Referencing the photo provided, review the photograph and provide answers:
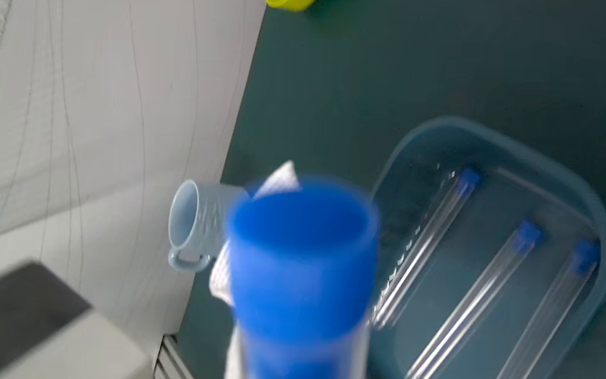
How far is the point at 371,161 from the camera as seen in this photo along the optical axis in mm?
426

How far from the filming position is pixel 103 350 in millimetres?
99

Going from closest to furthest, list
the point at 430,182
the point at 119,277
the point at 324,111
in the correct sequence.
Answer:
1. the point at 430,182
2. the point at 324,111
3. the point at 119,277

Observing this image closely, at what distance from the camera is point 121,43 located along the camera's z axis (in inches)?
22.94

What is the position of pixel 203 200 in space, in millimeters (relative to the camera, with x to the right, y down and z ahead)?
(-132, 13, 538)

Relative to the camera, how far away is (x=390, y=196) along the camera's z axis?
33.3cm

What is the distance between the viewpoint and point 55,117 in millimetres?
554

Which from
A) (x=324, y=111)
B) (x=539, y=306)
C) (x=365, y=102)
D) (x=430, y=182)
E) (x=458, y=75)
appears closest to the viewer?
(x=539, y=306)

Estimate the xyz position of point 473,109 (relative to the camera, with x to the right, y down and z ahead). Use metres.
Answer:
(0.149, -0.066, 0.349)

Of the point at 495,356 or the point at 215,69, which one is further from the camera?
the point at 215,69

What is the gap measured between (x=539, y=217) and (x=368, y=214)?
11.29 inches

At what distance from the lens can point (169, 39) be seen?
618 mm

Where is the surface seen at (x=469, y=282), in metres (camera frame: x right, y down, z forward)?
(0.132, 0.068, 0.318)

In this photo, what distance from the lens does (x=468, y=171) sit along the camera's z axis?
0.328m

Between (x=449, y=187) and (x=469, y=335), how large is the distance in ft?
0.364

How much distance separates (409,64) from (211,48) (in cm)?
37.0

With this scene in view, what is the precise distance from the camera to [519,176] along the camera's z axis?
304mm

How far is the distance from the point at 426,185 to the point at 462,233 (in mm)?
46

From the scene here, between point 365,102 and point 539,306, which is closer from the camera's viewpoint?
point 539,306

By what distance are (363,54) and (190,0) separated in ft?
1.050

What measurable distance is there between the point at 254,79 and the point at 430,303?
0.455 metres

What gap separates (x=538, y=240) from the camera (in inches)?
11.20

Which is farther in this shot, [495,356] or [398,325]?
[398,325]
